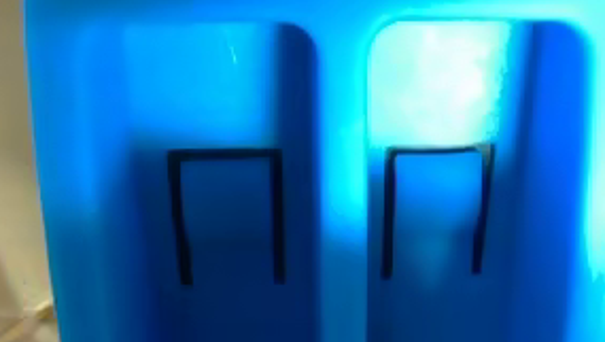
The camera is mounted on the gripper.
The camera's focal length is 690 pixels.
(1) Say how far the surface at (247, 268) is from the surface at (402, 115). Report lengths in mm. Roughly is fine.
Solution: approx. 24 mm
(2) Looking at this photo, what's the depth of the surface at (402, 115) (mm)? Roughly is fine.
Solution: approx. 69 mm
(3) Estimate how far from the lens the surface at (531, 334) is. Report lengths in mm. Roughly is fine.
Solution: approx. 71 mm
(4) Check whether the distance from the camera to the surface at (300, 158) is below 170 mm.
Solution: yep
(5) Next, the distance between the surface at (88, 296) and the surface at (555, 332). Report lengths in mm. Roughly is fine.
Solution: approx. 45 mm
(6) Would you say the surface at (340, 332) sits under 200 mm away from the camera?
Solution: yep
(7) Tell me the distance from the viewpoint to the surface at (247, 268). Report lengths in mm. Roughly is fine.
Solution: approx. 76 mm
